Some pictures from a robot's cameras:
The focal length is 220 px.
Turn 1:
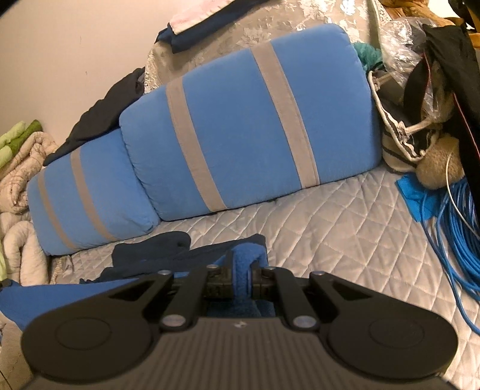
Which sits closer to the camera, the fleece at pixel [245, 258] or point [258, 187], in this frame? the fleece at pixel [245, 258]
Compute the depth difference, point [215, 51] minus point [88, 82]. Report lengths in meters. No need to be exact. -0.19 m
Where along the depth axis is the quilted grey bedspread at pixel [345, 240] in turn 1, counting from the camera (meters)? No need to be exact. 0.34 m
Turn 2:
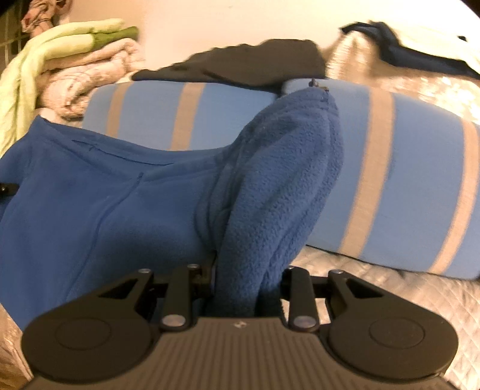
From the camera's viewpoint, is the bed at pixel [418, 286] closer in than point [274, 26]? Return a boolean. true
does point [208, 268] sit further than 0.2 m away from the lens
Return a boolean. false
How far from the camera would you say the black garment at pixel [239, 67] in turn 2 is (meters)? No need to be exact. 0.39 m
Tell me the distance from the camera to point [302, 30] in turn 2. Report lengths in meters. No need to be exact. 0.48 m
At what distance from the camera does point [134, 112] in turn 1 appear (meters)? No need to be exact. 0.45 m
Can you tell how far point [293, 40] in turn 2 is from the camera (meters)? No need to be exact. 0.41 m
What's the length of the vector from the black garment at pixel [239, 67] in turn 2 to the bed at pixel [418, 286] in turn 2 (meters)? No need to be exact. 0.56 m
